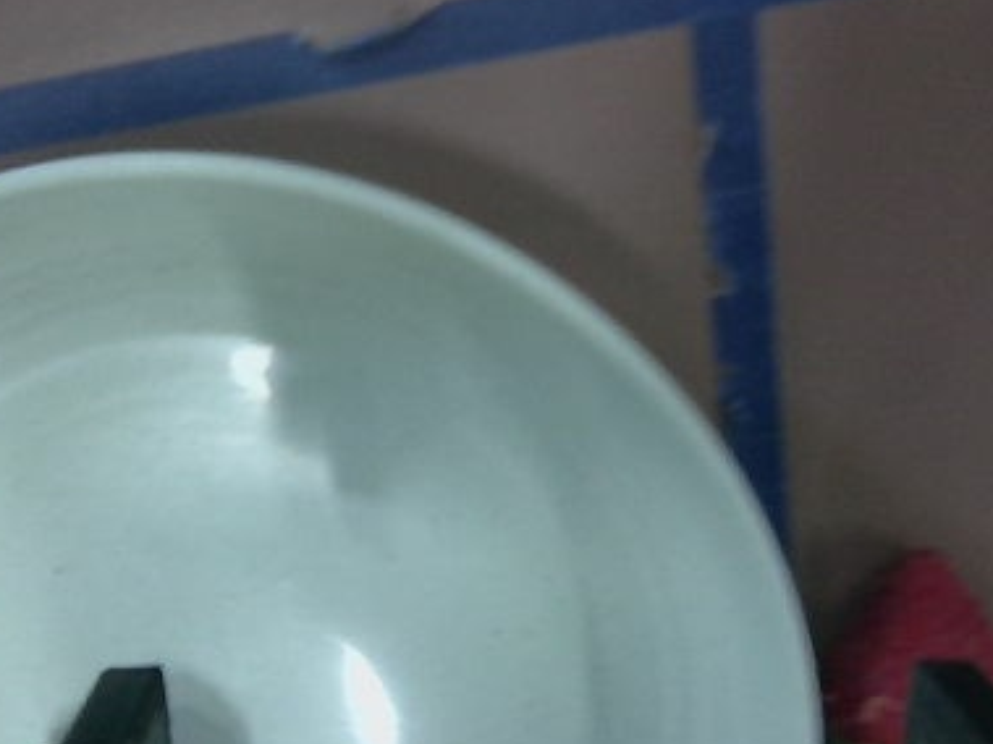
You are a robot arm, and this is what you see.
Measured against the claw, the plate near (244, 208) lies left.
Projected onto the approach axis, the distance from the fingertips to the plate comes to 1 in.
